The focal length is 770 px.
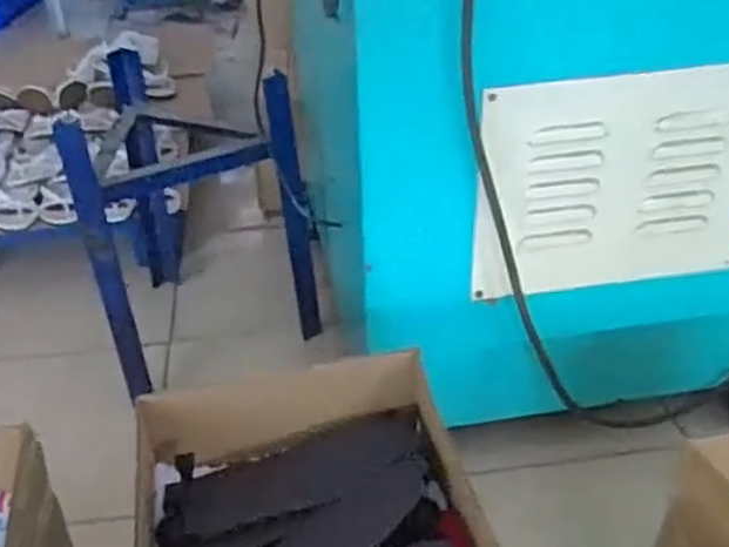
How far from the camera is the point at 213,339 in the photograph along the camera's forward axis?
1.408m

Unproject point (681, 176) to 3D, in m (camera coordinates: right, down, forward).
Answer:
(0.377, -0.115, 0.935)

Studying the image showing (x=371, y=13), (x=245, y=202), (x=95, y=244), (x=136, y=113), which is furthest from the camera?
(x=245, y=202)

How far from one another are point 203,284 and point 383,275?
0.704 metres

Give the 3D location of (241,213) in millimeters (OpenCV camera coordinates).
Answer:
(-285, -140, 1774)

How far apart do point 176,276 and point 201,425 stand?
32.15 inches

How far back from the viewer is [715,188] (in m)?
0.950

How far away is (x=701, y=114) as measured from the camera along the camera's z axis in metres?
0.893

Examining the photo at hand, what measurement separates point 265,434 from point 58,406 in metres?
0.863

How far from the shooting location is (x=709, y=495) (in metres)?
0.684

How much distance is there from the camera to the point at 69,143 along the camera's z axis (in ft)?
3.435

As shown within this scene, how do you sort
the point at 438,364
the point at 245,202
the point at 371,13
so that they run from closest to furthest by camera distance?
the point at 371,13 < the point at 438,364 < the point at 245,202

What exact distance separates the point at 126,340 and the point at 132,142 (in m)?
0.375

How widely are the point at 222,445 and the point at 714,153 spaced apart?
0.658 metres

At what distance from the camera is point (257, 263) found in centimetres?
161.3

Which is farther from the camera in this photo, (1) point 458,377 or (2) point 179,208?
(2) point 179,208

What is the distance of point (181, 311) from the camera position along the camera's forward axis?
1469 mm

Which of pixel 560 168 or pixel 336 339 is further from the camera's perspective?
pixel 336 339

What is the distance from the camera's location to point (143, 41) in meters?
2.146

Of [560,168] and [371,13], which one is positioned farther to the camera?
[560,168]

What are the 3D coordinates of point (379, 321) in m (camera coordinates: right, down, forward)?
(0.019, 0.059, 0.956)

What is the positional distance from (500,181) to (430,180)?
0.258 ft

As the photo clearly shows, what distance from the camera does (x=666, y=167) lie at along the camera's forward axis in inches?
36.48
